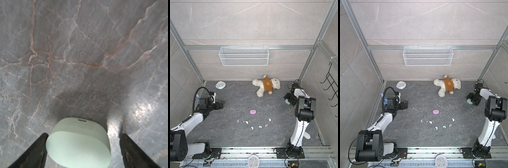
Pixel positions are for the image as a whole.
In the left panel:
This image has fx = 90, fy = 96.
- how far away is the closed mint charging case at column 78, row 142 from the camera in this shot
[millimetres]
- Approx. 78 millimetres
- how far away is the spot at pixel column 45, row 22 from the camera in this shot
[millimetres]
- Approx. 82 millimetres
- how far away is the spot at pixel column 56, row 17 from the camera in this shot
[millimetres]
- Approx. 79 millimetres
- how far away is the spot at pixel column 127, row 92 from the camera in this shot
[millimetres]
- Approx. 85 millimetres
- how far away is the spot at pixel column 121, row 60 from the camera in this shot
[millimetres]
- Approx. 79 millimetres
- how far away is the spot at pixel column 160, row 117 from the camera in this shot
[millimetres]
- Approx. 86 millimetres
